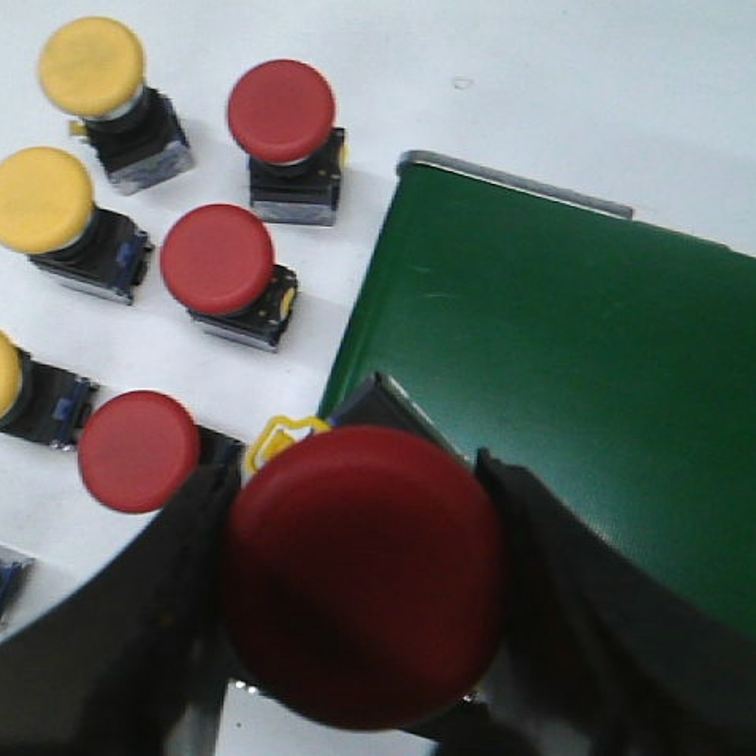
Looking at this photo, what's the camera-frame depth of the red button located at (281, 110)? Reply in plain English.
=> Roughly 26.8 centimeters.
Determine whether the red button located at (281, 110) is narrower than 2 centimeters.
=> no
